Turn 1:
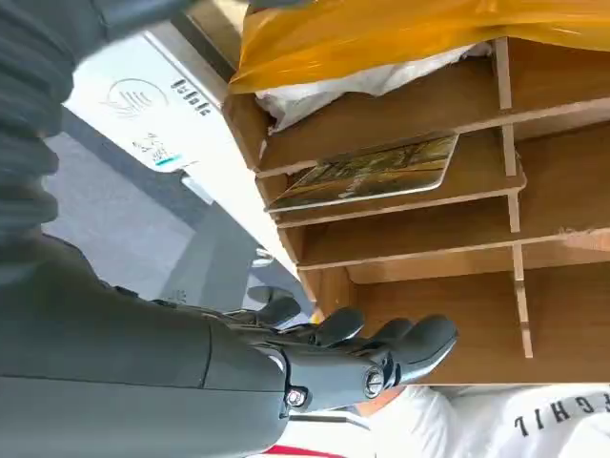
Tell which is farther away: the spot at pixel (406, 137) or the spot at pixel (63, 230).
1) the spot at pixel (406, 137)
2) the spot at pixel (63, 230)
2)
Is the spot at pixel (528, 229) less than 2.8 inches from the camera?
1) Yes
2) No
2)
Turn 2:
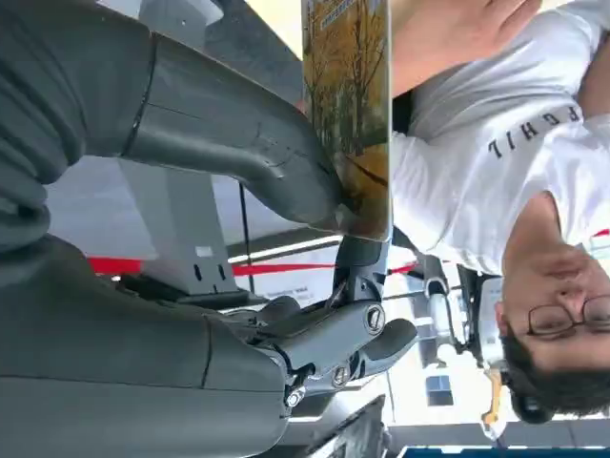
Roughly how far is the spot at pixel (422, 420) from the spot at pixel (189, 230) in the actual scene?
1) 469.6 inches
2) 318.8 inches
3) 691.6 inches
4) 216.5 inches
4)
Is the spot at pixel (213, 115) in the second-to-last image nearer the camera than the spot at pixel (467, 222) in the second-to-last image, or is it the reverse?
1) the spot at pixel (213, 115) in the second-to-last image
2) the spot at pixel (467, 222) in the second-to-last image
2)
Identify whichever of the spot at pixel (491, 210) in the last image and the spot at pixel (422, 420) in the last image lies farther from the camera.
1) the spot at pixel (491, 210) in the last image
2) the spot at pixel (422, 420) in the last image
2)
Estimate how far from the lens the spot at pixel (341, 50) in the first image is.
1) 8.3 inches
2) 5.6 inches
2)
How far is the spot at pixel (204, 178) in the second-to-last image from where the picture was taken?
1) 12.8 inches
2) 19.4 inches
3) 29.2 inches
1)
